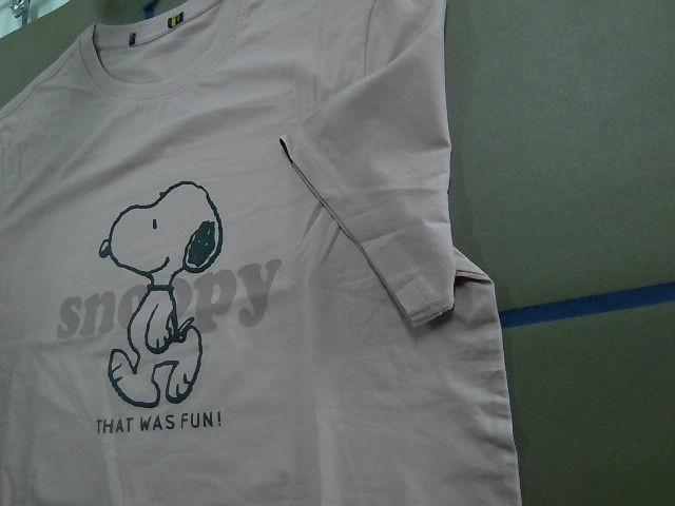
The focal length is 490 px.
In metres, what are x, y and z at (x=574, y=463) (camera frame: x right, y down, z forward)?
(0.122, 0.110, 0.251)

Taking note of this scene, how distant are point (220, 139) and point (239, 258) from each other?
103mm

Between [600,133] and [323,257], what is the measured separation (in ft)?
0.609

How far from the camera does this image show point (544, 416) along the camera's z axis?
261 millimetres

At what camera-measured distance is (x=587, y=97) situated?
292mm

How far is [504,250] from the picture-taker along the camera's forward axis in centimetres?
29.0

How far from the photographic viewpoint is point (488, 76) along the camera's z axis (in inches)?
12.58

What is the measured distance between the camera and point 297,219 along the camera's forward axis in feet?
1.139

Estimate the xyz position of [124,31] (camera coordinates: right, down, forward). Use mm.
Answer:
(-204, -211, 465)

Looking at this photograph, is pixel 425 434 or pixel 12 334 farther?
pixel 12 334

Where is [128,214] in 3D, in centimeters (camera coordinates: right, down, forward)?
(-17.6, -3.1, 40.8)

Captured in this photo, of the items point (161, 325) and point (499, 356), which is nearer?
point (499, 356)

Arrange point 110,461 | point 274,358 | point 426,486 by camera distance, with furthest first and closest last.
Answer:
point 110,461 > point 274,358 > point 426,486

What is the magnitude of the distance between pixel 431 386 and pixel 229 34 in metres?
0.328

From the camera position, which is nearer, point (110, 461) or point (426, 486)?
point (426, 486)

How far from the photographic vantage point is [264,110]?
0.381 metres

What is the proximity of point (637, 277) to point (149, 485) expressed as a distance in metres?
0.337

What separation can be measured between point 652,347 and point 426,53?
0.228 meters

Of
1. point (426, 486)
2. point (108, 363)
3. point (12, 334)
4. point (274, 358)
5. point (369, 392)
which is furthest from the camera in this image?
point (12, 334)

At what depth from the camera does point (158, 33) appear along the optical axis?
1.465 ft

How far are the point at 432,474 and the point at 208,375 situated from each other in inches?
6.48

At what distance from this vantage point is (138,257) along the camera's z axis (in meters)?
0.393

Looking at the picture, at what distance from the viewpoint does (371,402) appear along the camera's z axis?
0.972 feet
